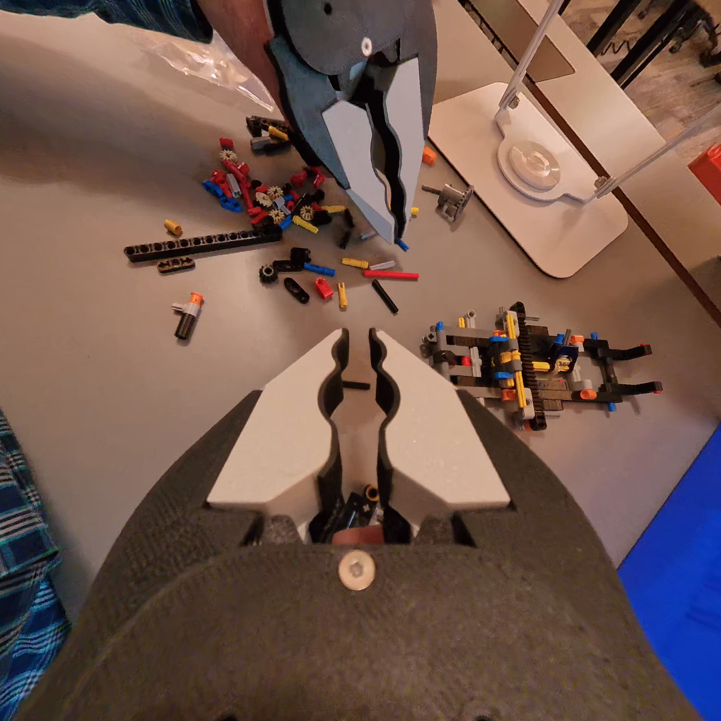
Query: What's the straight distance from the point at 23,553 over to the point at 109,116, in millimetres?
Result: 289 millimetres
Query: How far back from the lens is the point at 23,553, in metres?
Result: 0.131 metres
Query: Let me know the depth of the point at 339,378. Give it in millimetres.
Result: 104 millimetres
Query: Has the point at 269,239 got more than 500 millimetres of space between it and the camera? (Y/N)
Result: N
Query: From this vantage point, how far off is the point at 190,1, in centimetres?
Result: 16.2 centimetres
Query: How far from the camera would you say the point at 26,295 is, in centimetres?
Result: 18.3 centimetres
